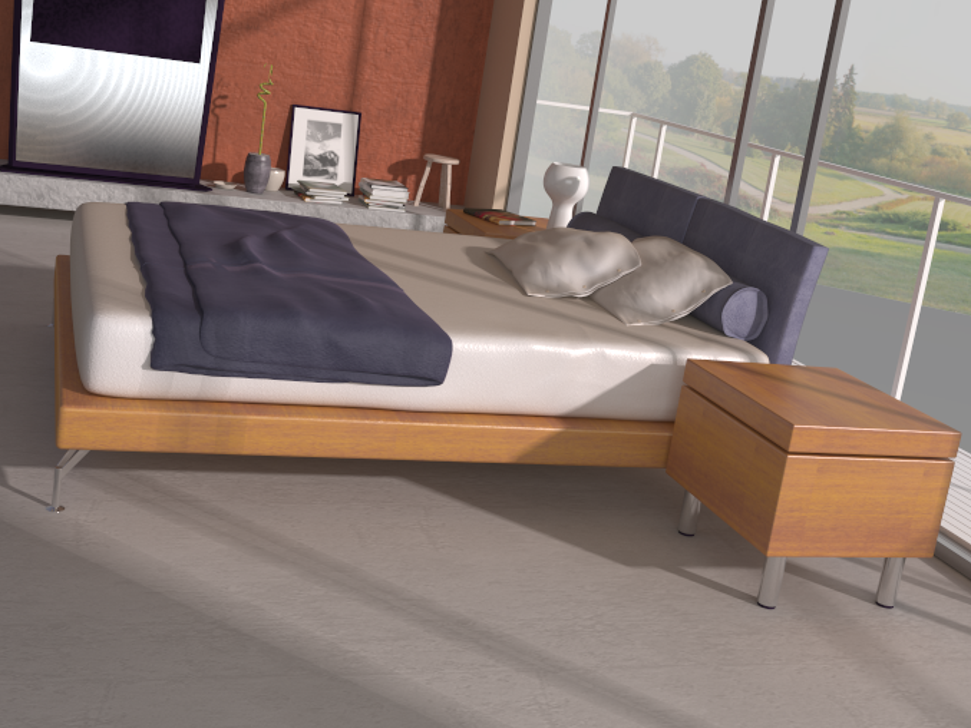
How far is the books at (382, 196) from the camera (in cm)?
817.9
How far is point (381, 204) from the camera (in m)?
8.18
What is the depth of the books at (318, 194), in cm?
809.1
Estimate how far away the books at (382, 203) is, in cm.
819.4
